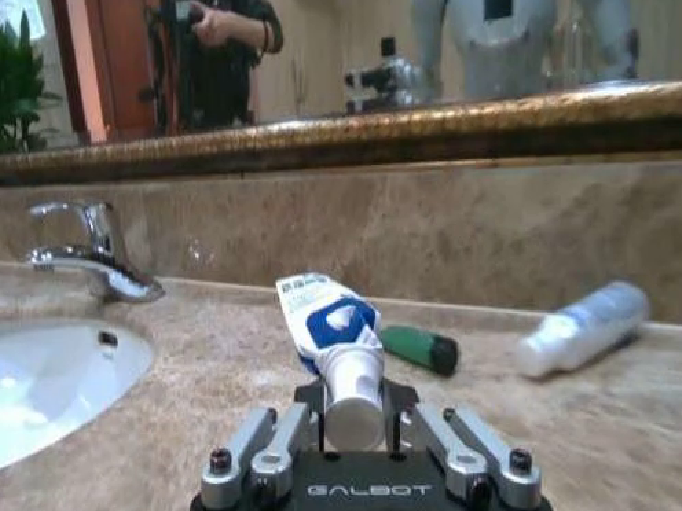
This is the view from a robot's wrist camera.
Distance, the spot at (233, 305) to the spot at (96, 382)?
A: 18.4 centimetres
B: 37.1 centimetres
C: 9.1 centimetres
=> A: 18.4 centimetres
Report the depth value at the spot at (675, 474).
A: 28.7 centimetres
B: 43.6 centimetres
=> A: 28.7 centimetres
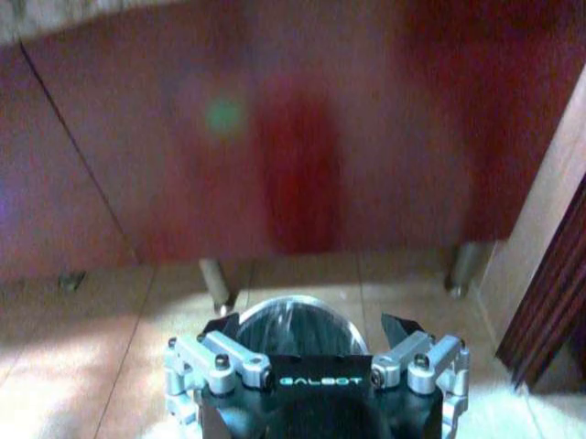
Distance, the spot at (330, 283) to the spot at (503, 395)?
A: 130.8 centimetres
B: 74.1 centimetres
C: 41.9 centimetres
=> C: 41.9 centimetres
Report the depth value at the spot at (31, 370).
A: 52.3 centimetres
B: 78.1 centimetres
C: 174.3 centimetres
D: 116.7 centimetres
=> B: 78.1 centimetres
